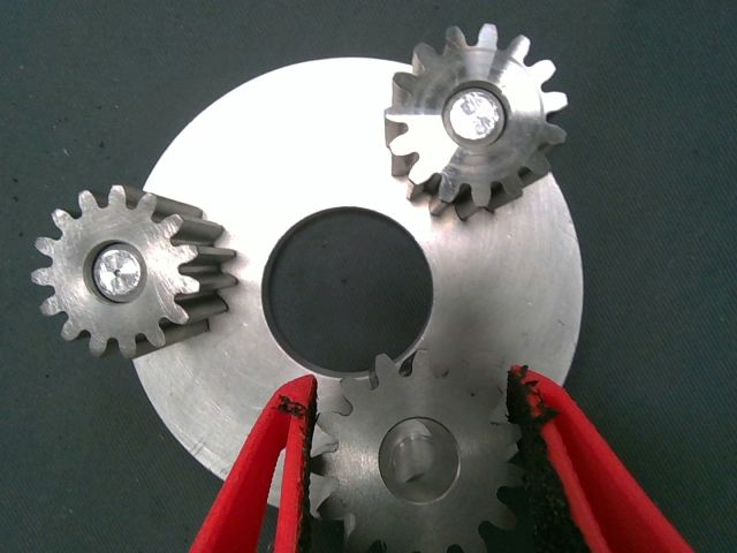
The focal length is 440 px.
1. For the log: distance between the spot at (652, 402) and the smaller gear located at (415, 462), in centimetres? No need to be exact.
It's about 9 centimetres.
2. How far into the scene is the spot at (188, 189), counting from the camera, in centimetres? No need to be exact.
The depth is 13 centimetres.
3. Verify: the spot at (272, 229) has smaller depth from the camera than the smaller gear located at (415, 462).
no
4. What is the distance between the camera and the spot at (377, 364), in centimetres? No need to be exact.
Its depth is about 9 centimetres.
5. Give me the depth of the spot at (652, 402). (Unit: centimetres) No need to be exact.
Looks like 13 centimetres.
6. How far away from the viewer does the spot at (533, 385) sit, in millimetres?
It's 83 millimetres away.
